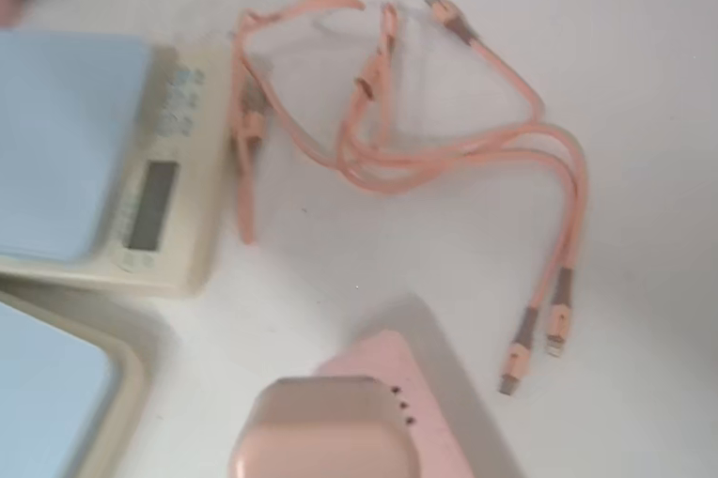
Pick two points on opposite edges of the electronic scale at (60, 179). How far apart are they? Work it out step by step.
Actual size ≈ 13.1 cm
Edges: (42, 281), (77, 34)
Size in the image = sqrt((77 - 42)^2 + (281 - 34)^2) = 249 px
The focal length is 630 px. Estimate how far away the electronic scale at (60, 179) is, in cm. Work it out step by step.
Distance from the camera = focal length * actual size / size in the image = 630 * 13.1 / 249 = 33.1 cm
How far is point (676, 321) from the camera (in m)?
0.278
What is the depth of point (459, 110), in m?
0.336
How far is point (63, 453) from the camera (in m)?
0.267
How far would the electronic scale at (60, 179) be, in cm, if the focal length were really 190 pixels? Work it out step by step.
Distance from the camera = focal length * actual size / size in the image = 190 * 13.1 / 249 = 10.0 cm
